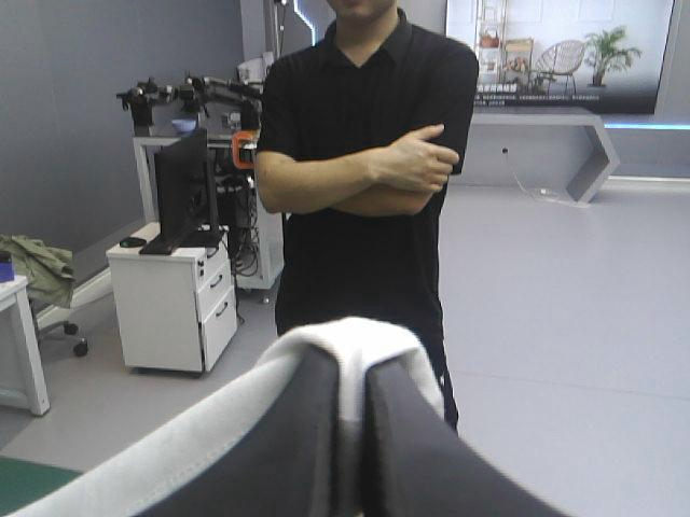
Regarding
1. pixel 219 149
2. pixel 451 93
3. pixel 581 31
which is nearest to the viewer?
pixel 451 93

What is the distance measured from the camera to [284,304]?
1.209 meters

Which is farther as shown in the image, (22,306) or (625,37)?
(625,37)

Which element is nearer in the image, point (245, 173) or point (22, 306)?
point (22, 306)

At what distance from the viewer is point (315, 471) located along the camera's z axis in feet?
0.227

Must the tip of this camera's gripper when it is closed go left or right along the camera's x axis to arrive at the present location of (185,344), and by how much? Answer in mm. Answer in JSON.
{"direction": "left", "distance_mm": 672}

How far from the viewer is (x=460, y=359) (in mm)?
2249

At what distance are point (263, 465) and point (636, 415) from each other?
219.7 cm

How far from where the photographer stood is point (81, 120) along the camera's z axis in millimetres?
2972

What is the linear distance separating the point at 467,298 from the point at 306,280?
69.16 inches

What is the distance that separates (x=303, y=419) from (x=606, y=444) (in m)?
2.021

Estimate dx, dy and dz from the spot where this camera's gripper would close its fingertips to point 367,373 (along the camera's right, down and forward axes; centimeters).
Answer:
(0.3, -0.6, -2.3)

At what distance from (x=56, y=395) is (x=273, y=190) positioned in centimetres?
173.0

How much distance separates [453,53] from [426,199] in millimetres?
276

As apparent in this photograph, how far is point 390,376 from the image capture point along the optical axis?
0.098 meters

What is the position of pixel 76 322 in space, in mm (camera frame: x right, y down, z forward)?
(-1368, 456, 2745)

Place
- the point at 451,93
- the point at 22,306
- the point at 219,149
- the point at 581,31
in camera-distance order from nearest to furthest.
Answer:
the point at 451,93
the point at 22,306
the point at 219,149
the point at 581,31

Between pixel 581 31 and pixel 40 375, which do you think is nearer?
pixel 40 375

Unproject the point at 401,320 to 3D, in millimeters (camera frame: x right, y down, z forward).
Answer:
(120, 180, 1103)

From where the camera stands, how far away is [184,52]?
12.509 feet

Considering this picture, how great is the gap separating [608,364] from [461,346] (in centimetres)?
58.0

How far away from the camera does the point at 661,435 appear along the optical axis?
1.802m

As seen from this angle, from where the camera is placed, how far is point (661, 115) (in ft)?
11.519

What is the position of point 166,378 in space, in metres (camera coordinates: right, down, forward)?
(-0.753, 0.618, 2.278)

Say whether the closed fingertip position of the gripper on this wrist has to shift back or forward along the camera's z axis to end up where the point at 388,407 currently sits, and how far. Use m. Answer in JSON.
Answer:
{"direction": "back", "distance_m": 0.035}

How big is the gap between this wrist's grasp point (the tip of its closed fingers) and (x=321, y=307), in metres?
1.023

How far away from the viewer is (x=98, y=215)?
10.375 ft
